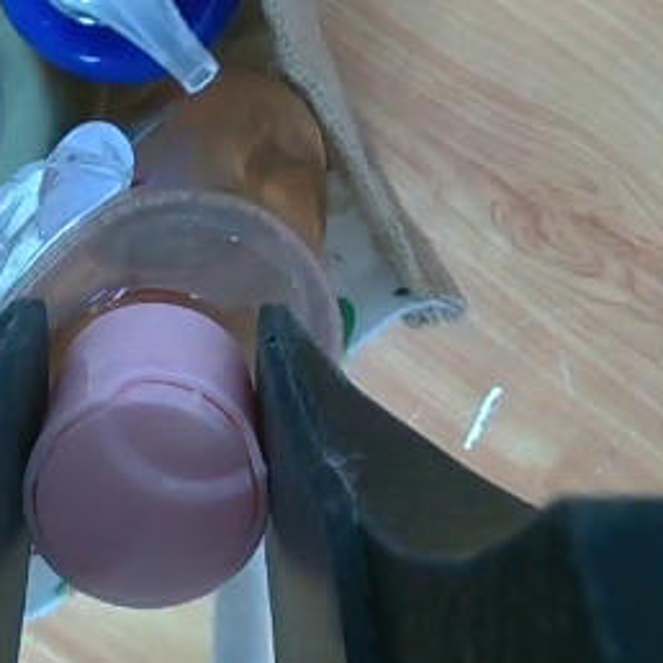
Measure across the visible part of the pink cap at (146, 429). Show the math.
Physical span ≈ 3.8 cm
Endpoints: (146, 304), (146, 607)
Span in the image = 607 − 304 = 303 px
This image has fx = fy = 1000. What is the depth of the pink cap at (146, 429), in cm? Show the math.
Depth = focal length × physical span / span in the image = 1000 × 3.8 / 303 = 12.5 cm
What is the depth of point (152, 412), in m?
0.117
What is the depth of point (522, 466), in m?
0.371
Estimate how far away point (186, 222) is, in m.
0.152
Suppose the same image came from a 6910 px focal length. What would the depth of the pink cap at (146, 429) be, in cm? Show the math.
Depth = focal length × physical span / span in the image = 6910 × 3.8 / 303 = 86.7 cm
